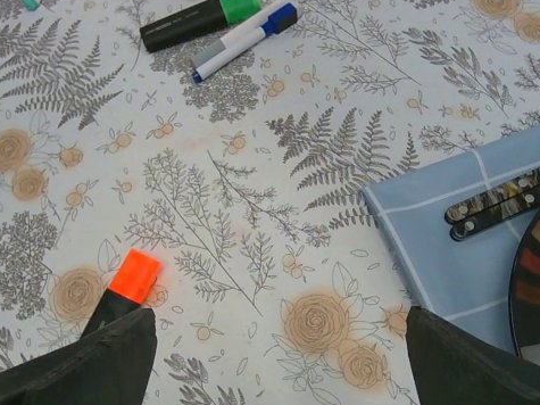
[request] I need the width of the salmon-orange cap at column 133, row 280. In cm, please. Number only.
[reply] 2.5
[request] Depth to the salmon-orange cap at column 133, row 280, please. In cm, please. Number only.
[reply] 30.4
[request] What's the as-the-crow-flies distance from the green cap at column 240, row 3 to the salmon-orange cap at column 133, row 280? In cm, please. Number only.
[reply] 24.9
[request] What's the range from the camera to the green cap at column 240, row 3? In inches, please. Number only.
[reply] 14.7
